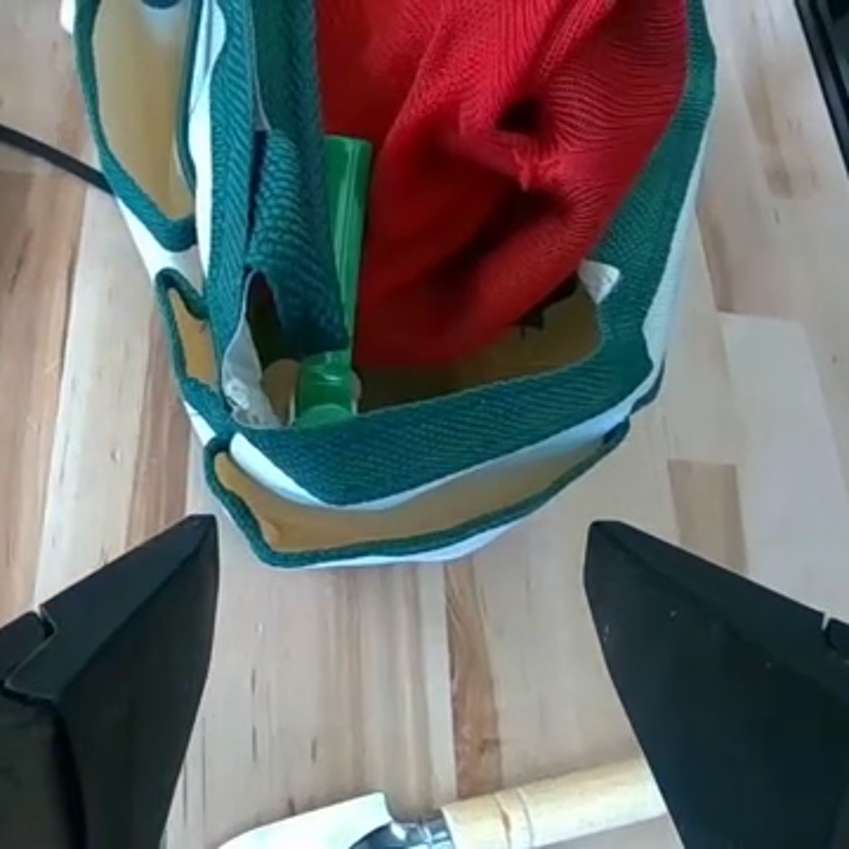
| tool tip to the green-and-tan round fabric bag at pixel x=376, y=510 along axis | 4 cm |
